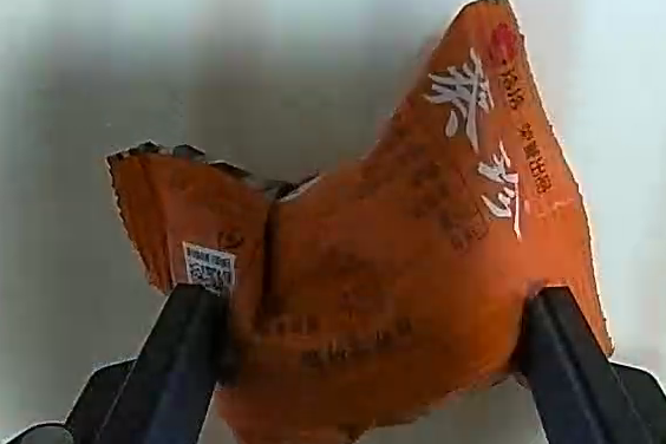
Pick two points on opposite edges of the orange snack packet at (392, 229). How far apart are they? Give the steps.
Physical size ≈ 6.1 cm
Opposite edges: (225, 290), (568, 165)
Apparent size = √((568 − 225)² + (290 − 165)²) = 365 px
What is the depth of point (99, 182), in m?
0.16
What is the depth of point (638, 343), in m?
0.15
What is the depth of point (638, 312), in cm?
15.2
